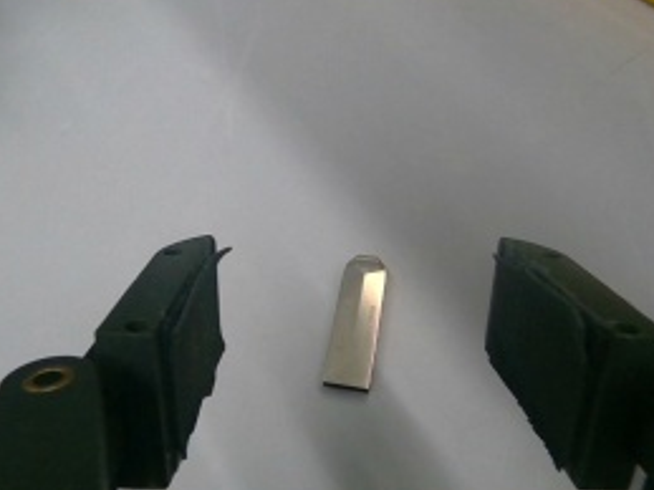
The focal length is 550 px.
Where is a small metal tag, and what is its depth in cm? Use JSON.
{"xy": [354, 329], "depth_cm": 14.8}
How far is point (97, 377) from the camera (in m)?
0.070
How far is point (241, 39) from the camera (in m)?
0.211
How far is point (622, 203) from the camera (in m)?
0.158
